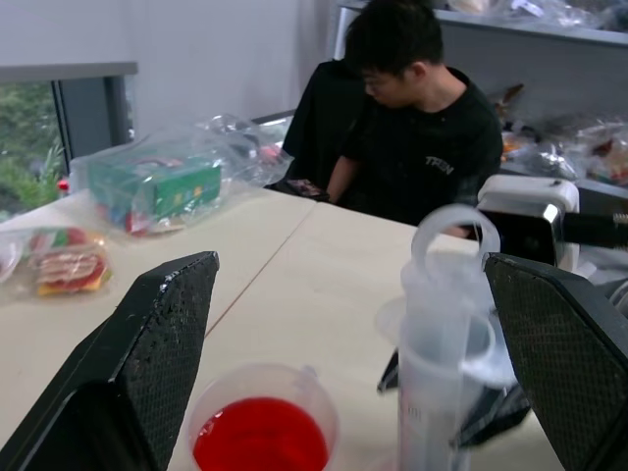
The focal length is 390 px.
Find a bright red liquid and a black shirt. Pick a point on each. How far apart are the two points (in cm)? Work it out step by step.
Bright red liquid: at (260, 434), depth ≈ 25.3 cm
Black shirt: at (428, 161), depth ≈ 102.9 cm
Difference in the image plane ≈ 47.2 cm
Depth difference = 102.9 - 25.3 = 77.6 cm
Distance = √(difference in the image plane² + depth difference²) = √(47.2² + 77.6²) = 90.8 cm
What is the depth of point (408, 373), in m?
0.15
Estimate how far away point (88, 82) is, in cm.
82.5
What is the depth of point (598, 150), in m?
1.42
